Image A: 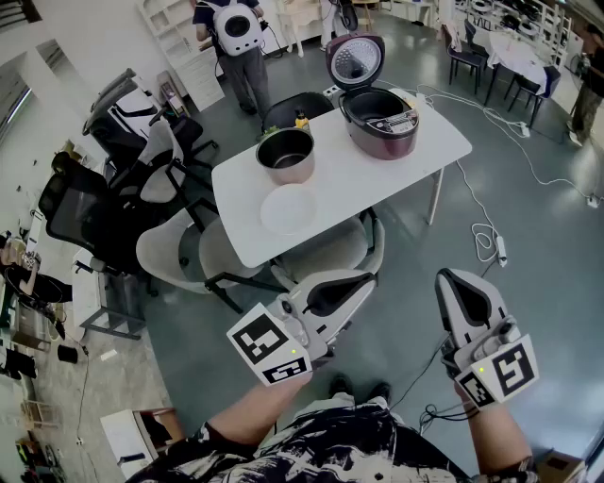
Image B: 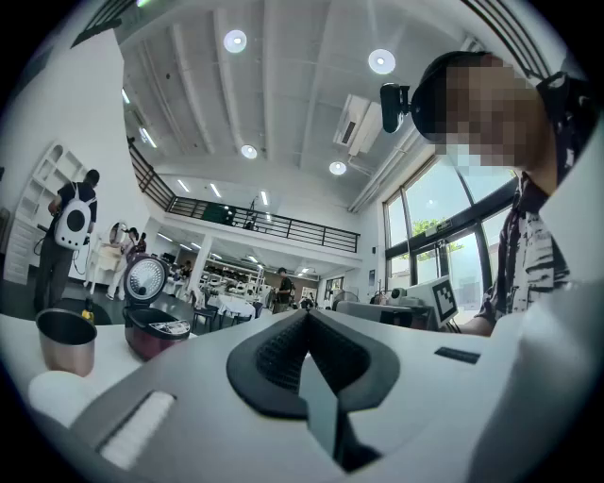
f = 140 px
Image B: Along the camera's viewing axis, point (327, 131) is 404 centimeters out.
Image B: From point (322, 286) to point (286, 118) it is 789 centimeters.
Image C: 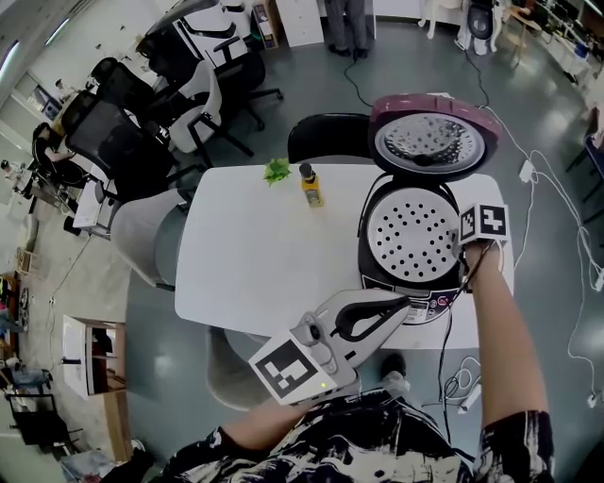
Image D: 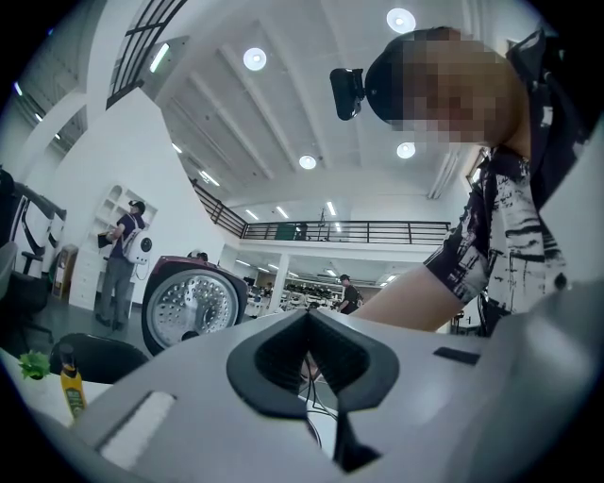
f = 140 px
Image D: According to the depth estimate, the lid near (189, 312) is 27 centimeters from the camera.
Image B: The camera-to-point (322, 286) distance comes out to 773 centimeters.
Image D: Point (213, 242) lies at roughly 333 centimeters from the camera.
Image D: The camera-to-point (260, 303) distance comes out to 495 centimeters.
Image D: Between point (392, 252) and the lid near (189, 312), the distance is 438 centimeters.
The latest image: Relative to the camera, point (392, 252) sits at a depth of 365 centimeters.
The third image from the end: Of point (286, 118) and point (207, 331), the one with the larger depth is point (286, 118).
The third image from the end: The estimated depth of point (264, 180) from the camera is 564 centimeters.
